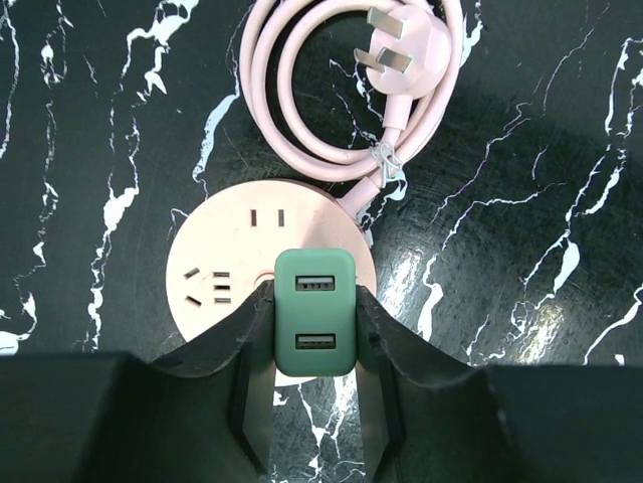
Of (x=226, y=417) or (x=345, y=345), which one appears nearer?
(x=226, y=417)

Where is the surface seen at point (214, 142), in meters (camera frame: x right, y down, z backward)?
(-0.056, -0.053, -0.202)

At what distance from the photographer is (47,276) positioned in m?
0.219

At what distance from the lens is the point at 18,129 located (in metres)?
0.206

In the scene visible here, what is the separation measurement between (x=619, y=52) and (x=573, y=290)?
0.118 metres

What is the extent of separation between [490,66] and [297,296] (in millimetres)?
151

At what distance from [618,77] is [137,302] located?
0.274m

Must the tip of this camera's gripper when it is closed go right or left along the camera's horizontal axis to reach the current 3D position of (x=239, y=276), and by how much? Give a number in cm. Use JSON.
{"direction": "left", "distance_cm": 3.7}

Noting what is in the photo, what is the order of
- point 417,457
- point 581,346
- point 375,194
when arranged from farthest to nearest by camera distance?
point 581,346, point 375,194, point 417,457

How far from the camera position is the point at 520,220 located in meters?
0.201

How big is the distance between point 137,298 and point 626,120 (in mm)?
271

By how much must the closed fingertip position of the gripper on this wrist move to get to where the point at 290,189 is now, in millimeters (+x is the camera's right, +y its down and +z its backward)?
(-13, -44, -28)

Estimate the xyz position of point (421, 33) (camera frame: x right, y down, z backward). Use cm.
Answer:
(4.2, -9.0, -16.5)

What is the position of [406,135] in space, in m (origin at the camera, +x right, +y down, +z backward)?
(0.040, -0.052, -0.186)

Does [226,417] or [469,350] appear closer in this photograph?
[226,417]

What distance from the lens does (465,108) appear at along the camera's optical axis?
19.4 centimetres

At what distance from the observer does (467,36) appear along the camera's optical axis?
0.618 feet

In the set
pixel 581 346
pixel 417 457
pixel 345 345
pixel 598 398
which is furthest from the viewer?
pixel 581 346

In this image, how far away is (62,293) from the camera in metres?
0.220

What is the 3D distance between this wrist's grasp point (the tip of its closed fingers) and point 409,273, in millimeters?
77

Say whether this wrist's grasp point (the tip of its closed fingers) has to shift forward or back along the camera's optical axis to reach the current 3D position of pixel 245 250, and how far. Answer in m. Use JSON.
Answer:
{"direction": "forward", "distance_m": 0.032}

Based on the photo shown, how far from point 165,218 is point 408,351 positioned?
166 mm

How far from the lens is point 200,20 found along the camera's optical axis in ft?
0.632

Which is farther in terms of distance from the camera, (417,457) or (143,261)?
(143,261)

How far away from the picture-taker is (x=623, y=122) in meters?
0.191

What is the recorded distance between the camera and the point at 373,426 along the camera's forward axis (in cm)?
10.4

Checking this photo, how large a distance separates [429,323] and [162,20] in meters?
0.208
